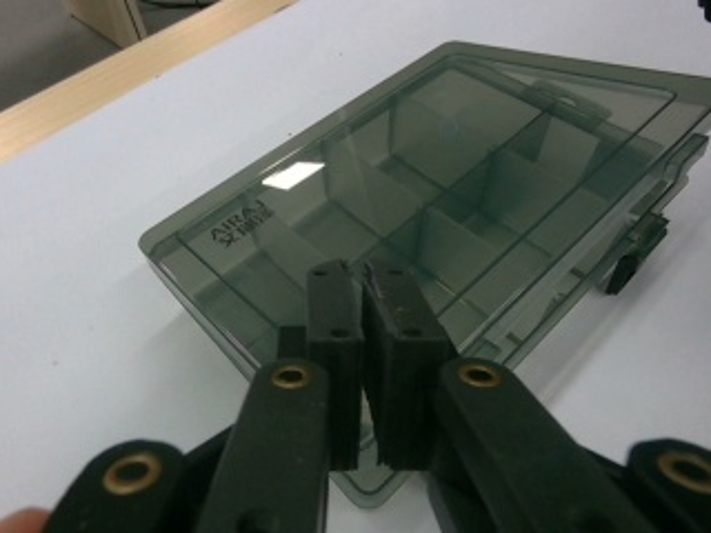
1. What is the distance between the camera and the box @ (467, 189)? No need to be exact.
23 cm
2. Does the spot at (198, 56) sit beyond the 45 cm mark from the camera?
nope
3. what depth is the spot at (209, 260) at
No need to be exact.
20 cm
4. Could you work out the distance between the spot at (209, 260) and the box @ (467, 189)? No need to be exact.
12 cm
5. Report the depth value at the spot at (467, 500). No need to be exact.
6 cm
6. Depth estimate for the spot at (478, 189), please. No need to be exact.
23 cm
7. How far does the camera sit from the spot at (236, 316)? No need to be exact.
18 cm
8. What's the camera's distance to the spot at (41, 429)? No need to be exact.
20 cm
